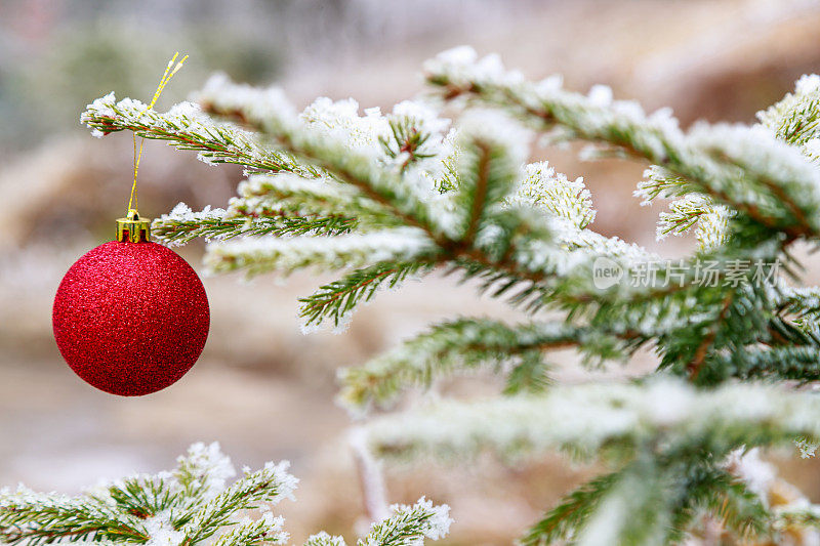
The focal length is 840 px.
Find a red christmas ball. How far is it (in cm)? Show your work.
Position in the image: (130, 317)
Edges: (54, 325), (208, 308)
Size in pixels = √((208 − 54)² + (325 − 308)²) = 155 px
Actual size ≈ 6.2 cm
Distance = focal length × actual size ÷ size in pixels = 840 × 6.2 ÷ 155 = 33.6 cm
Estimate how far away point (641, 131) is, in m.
0.230
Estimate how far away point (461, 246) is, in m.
0.239
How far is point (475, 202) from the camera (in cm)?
22.4
